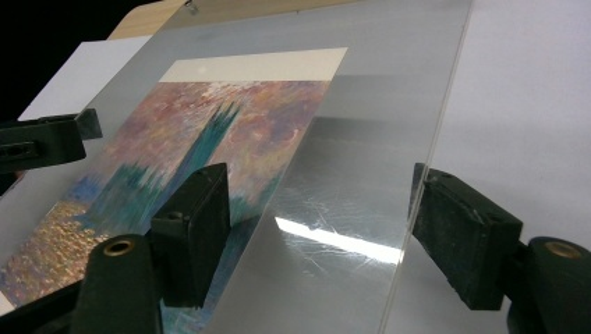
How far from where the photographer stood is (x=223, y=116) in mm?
172

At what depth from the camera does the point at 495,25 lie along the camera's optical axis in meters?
0.155

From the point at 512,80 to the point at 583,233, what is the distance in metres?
0.072

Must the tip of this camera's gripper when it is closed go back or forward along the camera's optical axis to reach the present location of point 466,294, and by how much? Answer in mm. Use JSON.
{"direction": "back", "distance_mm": 41}

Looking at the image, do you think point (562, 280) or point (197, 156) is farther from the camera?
point (197, 156)

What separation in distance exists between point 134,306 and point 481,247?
70mm

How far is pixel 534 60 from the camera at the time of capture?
13.7 centimetres

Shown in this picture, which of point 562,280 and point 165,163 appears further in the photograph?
point 165,163

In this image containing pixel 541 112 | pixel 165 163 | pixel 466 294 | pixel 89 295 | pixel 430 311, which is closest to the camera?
pixel 89 295

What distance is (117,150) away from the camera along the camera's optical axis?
0.594 feet

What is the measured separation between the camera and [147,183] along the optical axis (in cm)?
15.4

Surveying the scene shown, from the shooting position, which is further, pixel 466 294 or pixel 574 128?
pixel 574 128

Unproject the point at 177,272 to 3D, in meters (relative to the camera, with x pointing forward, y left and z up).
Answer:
(0.069, 0.027, -0.024)

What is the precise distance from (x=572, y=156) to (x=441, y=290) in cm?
7.1

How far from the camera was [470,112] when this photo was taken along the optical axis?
0.454 ft

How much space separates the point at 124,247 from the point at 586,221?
0.141 m

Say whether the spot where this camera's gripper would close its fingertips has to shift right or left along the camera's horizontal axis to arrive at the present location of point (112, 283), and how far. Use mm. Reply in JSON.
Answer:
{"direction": "left", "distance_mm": 42}

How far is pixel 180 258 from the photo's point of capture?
68mm

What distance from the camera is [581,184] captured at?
107 millimetres

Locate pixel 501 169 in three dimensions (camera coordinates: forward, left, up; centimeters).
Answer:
(12.1, -8.3, -0.1)

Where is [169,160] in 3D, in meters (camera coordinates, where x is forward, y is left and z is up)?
(0.161, 0.067, 0.003)

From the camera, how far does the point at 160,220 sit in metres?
0.067

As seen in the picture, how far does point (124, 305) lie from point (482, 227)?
7.2cm

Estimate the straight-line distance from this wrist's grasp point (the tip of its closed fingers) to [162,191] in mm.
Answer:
77

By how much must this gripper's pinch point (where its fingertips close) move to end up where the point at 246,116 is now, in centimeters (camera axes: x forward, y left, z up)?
(5.5, 3.6, 3.4)

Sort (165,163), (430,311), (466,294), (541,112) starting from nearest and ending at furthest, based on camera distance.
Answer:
(466,294), (430,311), (541,112), (165,163)
